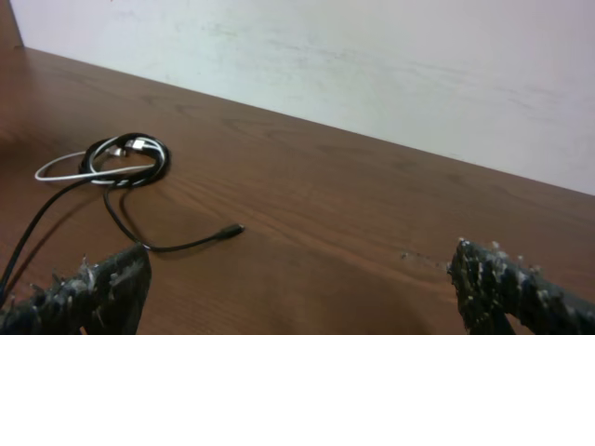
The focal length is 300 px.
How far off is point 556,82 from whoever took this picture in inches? around 19 in
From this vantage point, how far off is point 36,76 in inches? around 26 in
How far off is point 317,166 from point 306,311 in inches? around 10 in
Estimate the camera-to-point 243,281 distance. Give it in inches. around 11 in
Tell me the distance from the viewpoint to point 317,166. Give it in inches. around 19 in
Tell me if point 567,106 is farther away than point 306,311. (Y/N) Y
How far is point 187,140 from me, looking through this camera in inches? around 20 in
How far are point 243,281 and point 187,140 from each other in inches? around 12 in
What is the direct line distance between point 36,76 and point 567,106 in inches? around 41 in
